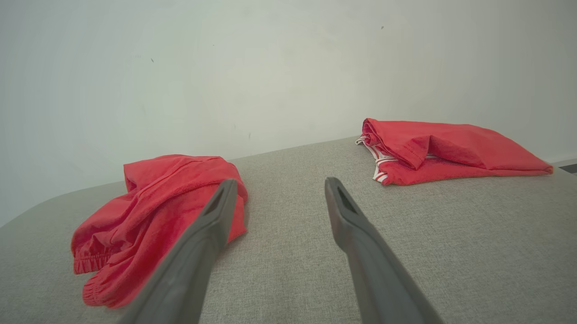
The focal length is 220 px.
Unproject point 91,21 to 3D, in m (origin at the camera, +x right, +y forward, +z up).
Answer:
(-0.481, 0.506, 0.382)

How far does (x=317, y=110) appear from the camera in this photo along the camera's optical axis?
603 millimetres

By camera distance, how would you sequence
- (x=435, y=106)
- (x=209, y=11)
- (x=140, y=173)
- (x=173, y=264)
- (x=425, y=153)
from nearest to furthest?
(x=173, y=264) < (x=140, y=173) < (x=425, y=153) < (x=209, y=11) < (x=435, y=106)

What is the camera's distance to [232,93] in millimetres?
583

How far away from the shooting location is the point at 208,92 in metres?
0.58

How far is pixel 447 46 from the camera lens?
531 millimetres

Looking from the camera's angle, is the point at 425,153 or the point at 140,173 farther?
the point at 425,153

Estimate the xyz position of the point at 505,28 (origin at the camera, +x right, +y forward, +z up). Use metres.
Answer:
(0.525, 0.510, 0.370)

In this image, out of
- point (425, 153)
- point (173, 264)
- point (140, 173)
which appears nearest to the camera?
point (173, 264)

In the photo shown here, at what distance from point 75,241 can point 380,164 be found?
1.229 ft

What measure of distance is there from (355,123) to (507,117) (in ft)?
1.42

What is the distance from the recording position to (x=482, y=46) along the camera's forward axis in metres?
0.53

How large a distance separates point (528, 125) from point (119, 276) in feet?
3.21

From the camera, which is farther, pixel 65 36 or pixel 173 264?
pixel 65 36

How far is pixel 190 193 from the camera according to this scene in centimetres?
22.5

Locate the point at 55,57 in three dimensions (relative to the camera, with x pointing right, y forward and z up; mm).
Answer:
(-613, 540, 318)

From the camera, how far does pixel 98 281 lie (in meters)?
0.19

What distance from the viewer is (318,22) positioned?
1.675 feet

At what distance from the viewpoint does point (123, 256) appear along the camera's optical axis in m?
0.20

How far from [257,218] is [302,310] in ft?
0.40

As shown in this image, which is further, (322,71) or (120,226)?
(322,71)

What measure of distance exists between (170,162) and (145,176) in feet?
0.10

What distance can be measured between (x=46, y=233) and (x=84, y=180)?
0.45 metres
